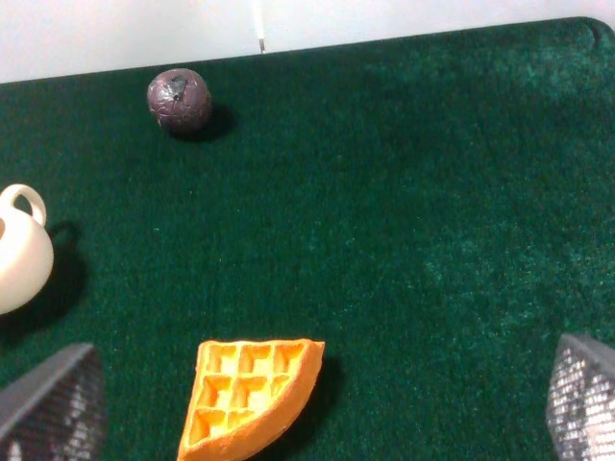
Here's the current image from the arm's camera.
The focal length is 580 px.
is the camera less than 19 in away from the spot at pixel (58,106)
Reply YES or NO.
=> NO
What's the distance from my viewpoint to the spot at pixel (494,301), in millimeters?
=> 434 mm
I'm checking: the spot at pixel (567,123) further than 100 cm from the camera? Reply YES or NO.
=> NO
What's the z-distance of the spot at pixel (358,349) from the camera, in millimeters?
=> 416 mm
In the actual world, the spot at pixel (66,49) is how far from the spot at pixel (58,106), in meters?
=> 0.078 m
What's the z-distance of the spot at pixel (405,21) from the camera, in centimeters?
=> 65.6 cm
